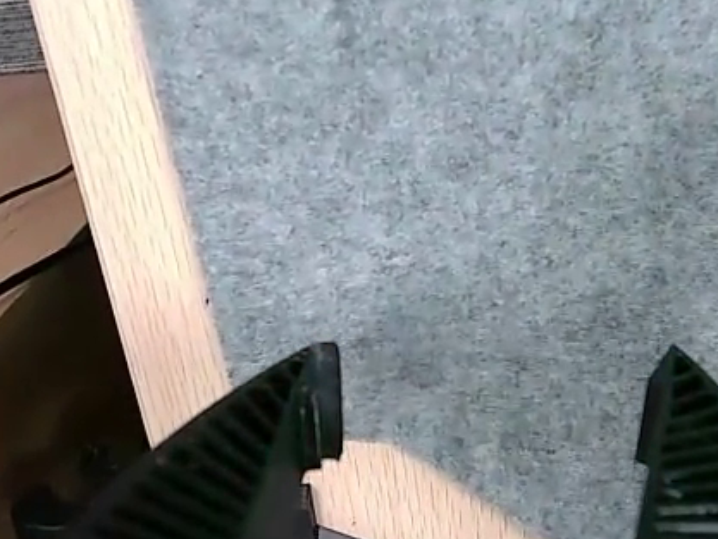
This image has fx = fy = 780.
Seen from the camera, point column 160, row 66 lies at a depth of 158 millimetres.
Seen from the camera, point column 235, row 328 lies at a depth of 185 millimetres.
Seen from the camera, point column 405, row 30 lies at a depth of 155 millimetres.
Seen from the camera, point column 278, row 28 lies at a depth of 155 millimetres.
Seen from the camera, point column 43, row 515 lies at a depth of 306 millimetres.
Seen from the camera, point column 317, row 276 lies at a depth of 179 millimetres.
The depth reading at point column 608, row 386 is 192 millimetres.
